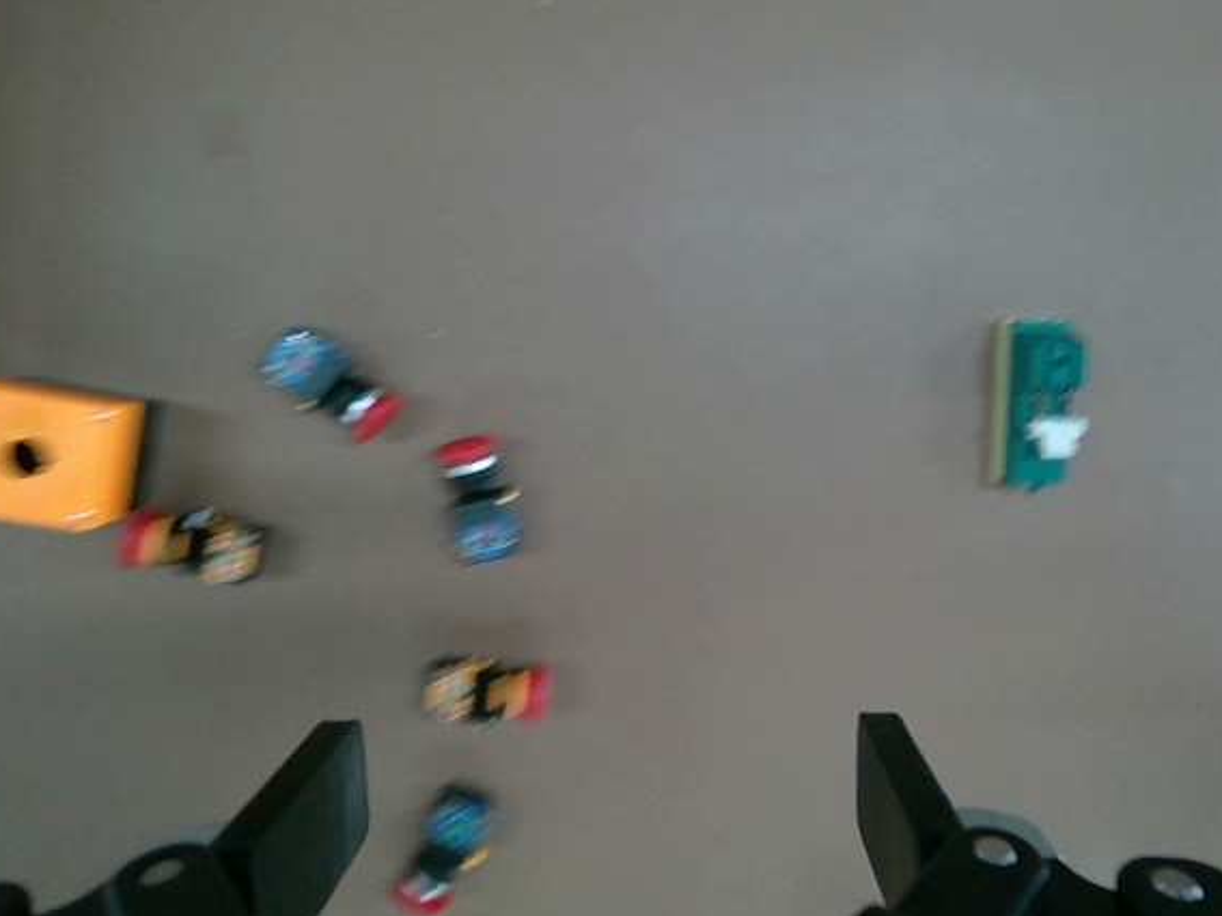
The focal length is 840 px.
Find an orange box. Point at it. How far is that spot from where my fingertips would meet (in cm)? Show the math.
Where the fingertips would meet: pixel (616, 734), depth ≈ 16.4 cm
Orange box: pixel (54, 451), depth ≈ 45.8 cm
Forward = object depth - fingertip depth = 45.8 - 16.4 = 29.4 cm
Right of the fingertips ≈ -32.9 cm
Down from the fingertips ≈ -4.4 cm
Distance = sqrt(forward^2 + right^2 + down^2) = sqrt(29.4^2 + (-32.9)^2 + (-4.4)^2) = 44.3 cm
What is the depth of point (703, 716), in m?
0.603
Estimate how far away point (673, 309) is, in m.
0.566
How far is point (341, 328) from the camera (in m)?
0.532
